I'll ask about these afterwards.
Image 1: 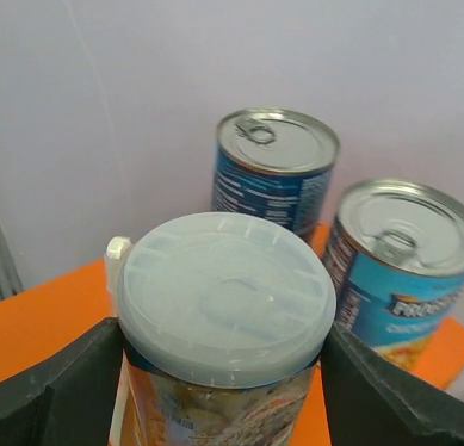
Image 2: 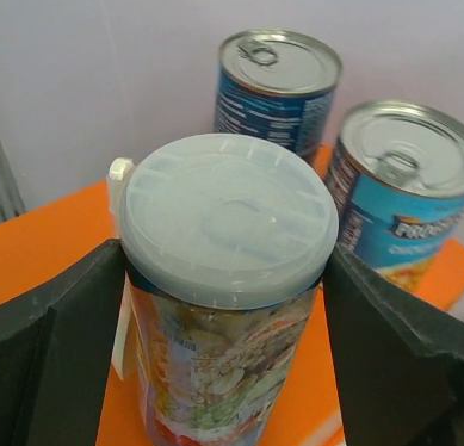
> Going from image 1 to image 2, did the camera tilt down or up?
down
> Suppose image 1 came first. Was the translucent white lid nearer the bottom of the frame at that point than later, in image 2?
yes
